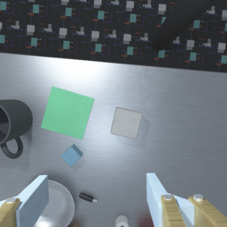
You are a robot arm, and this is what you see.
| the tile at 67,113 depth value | 0.456 m |
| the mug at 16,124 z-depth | 0.385 m |
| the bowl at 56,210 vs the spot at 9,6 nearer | the bowl at 56,210 |
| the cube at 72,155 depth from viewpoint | 0.436 m |
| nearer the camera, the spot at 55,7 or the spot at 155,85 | the spot at 155,85 |
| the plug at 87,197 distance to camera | 0.464 m |
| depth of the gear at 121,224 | 0.456 m |
